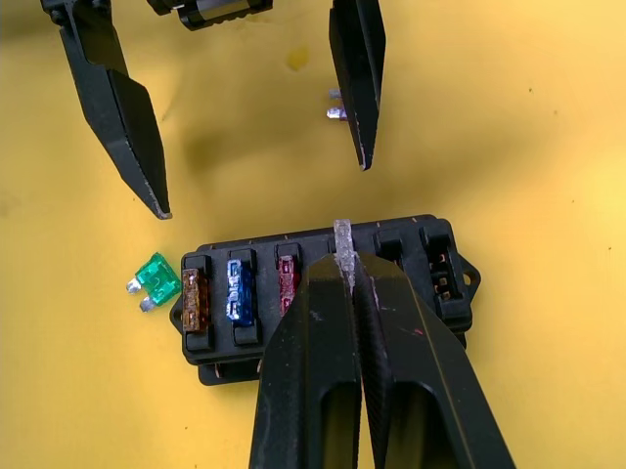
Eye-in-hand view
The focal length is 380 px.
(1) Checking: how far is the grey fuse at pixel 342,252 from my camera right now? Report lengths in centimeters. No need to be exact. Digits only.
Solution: 10
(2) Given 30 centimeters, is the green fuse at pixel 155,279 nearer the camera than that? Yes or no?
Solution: Yes
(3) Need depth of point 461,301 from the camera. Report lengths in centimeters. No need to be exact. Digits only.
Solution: 11
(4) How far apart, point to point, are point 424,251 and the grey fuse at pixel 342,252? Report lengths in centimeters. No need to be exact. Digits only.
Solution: 3
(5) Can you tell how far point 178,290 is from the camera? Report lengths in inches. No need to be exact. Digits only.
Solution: 6
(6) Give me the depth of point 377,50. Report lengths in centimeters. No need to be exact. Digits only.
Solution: 12
